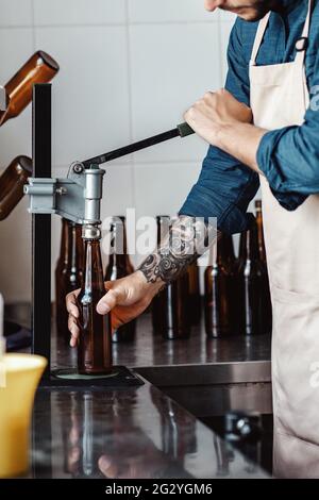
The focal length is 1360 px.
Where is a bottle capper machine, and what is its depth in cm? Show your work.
Location: (69, 207)
Endpoints: (44, 382), (50, 84)
Size in pixels = √((50 − 44)² + (382 − 84)²) = 298 px
Real size ≈ 48.2 cm
Distance = focal length × real size ÷ size in pixels = 1360 × 48.2 ÷ 298 = 220.0 cm
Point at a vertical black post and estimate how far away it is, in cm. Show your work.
Location: (40, 228)
Endpoints: (40, 85), (45, 375)
Size in pixels = √((45 − 40)² + (375 − 85)²) = 290 px
Real size ≈ 47.5 cm
Distance = focal length × real size ÷ size in pixels = 1360 × 47.5 ÷ 290 = 222.8 cm
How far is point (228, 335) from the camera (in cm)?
295.0
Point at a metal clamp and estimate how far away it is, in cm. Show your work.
Location: (69, 195)
Endpoints: (26, 194), (102, 193)
Size in pixels = √((102 − 26)² + (194 − 193)²) = 76 px
Real size ≈ 12.3 cm
Distance = focal length × real size ÷ size in pixels = 1360 × 12.3 ÷ 76 = 220.1 cm
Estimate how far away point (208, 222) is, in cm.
247.5
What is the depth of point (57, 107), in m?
3.235
